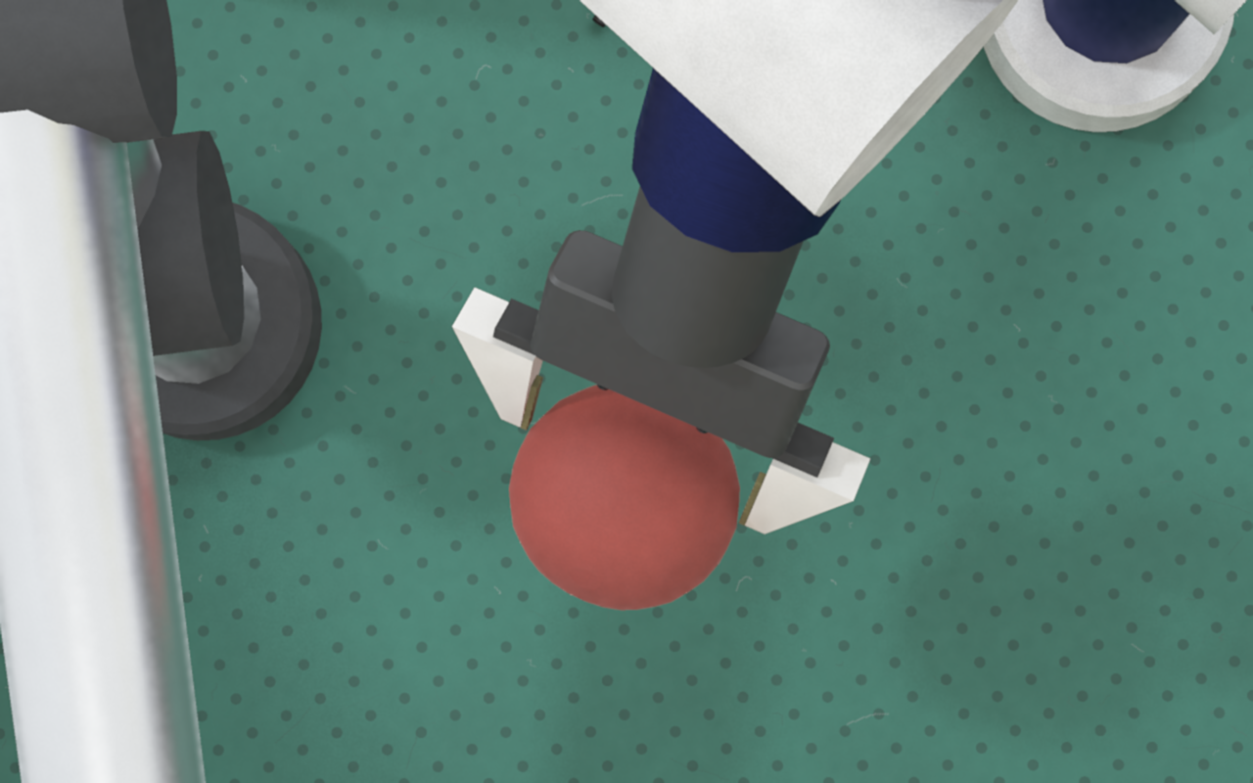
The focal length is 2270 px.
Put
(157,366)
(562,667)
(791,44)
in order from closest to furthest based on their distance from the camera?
(791,44) → (157,366) → (562,667)

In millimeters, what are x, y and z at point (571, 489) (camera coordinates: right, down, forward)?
(-18, 32, 728)

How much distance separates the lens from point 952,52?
53.8 centimetres

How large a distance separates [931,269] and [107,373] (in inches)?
15.50

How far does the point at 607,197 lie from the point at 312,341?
0.14 m

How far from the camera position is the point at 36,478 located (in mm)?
691

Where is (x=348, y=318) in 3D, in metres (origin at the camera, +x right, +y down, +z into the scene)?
(-0.117, -0.031, 0.959)

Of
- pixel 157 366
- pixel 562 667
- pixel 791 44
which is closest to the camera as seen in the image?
pixel 791 44

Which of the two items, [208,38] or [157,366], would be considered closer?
[157,366]

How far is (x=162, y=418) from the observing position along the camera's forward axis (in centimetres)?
92.1

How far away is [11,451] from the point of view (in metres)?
0.69

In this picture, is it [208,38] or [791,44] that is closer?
[791,44]

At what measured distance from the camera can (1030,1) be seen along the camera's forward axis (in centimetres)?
93.5

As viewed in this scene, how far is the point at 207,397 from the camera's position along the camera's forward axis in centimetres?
92.1

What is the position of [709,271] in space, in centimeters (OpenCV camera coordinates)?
(2.3, -3.3, 62.9)

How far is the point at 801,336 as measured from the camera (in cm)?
68.3

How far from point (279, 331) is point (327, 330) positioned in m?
0.04

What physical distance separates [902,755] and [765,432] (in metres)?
0.29

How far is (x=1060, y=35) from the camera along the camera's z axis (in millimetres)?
929

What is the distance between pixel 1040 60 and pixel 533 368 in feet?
1.03

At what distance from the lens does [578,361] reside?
70.3cm

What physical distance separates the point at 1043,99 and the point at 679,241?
36.0 cm

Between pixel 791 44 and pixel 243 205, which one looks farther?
pixel 243 205
